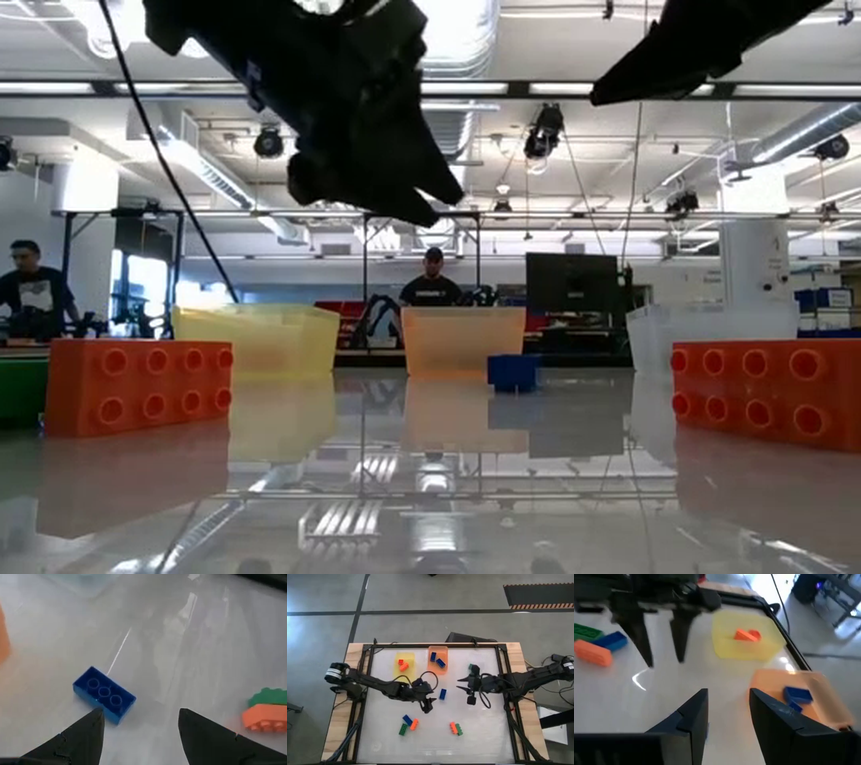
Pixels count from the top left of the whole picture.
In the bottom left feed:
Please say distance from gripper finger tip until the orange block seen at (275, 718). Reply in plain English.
Distance from the fingertips to the orange block seen at (275, 718): 19.4 centimeters.
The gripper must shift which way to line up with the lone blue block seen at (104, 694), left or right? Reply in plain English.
Aligning the TCP with the lone blue block seen at (104, 694) requires a shift to the left.
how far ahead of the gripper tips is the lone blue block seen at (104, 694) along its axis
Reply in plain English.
Counting only the direction the gripper points, the lone blue block seen at (104, 694) is ahead of the jaw tips by 11.0 centimeters.
